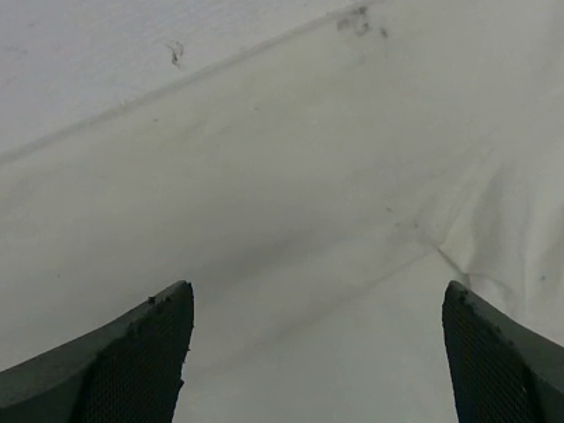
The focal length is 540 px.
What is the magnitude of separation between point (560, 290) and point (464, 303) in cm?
14.6

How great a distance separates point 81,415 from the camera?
87 mm

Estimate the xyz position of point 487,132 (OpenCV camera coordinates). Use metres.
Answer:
(0.094, -0.036, 0.239)

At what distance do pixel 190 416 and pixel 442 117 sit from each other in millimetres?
169

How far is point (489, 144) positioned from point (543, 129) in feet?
0.09

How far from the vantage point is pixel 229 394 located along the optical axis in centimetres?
22.9

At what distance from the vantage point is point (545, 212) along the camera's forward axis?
240 mm

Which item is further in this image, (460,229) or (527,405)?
(460,229)

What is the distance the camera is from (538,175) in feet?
0.79

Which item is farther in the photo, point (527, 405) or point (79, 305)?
point (79, 305)

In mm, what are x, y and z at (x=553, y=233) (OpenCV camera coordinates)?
(127, 10, 240)

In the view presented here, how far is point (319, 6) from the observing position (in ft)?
0.76

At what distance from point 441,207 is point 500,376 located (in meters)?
0.15

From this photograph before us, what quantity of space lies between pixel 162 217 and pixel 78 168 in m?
0.04

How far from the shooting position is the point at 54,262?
0.22m

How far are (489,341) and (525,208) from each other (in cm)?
15.9

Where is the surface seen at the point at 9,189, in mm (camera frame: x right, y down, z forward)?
(-105, -8, 220)

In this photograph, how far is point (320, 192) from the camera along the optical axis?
0.760 ft

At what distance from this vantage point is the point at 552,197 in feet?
0.79

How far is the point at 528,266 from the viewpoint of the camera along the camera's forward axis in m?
0.24
